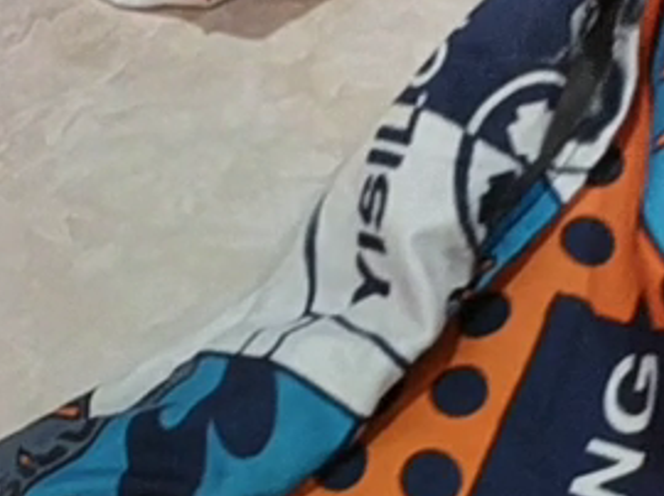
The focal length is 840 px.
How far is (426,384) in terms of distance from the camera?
0.171m

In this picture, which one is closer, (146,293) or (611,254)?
(611,254)

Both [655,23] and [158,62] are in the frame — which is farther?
[158,62]

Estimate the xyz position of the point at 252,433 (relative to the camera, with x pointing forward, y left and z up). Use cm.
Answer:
(16.4, 1.6, -3.7)

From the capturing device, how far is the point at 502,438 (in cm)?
16.0

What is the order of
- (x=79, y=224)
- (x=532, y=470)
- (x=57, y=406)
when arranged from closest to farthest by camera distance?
1. (x=532, y=470)
2. (x=57, y=406)
3. (x=79, y=224)

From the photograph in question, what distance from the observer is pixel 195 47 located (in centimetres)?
35.7

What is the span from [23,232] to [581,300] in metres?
0.203

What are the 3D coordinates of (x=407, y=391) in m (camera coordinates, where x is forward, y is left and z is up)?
(0.172, -0.016, -0.030)

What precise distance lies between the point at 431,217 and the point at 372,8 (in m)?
0.225

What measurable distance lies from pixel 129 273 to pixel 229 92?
98 millimetres

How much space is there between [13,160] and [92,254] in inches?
2.80

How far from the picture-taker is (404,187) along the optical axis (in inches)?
6.67

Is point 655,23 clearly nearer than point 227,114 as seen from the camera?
Yes

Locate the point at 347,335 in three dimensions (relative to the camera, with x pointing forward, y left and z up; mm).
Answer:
(171, -3, -18)

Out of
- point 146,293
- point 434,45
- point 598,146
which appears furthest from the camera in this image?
point 434,45

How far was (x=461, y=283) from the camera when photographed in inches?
6.74

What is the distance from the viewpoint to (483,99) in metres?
0.168

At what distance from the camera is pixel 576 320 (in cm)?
16.6

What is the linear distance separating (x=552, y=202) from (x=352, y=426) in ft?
0.209

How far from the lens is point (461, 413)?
0.544ft

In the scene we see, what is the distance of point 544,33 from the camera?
0.167 m

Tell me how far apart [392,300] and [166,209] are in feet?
0.451
